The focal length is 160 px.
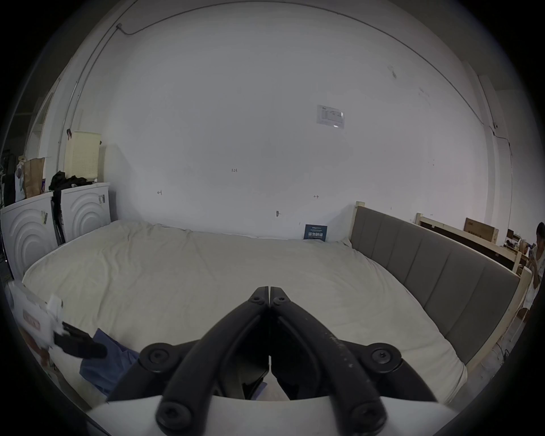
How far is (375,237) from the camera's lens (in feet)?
2.676

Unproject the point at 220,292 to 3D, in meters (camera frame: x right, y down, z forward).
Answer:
(-0.185, 0.264, 0.520)

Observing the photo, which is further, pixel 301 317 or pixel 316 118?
pixel 316 118

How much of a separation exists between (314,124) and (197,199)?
41.29 inches

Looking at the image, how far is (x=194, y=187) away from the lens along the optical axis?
1113mm

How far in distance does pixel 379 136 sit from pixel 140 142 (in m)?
2.069

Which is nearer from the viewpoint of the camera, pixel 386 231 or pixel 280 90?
pixel 386 231

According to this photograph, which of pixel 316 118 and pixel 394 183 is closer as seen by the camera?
pixel 316 118

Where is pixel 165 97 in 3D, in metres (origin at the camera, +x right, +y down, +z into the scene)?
(-0.925, -1.043, 0.914)

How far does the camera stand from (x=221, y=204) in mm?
1148

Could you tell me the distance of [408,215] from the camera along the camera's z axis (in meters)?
1.222

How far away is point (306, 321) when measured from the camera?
66 millimetres

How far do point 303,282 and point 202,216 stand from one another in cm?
89.9

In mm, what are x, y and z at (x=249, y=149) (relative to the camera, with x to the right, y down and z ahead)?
(-164, -488, 1070)

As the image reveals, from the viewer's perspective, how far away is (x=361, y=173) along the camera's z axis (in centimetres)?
112.9

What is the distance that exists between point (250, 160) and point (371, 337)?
1.169 m

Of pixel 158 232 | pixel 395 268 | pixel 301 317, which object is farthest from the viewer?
pixel 158 232

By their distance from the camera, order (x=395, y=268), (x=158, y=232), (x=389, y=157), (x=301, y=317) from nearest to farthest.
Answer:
(x=301, y=317)
(x=395, y=268)
(x=158, y=232)
(x=389, y=157)

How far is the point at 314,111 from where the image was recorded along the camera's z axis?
1014 mm

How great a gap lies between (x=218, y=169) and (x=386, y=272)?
1227 mm

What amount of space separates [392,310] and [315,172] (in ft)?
3.228

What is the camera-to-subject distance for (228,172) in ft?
3.610

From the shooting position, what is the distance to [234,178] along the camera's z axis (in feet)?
3.647
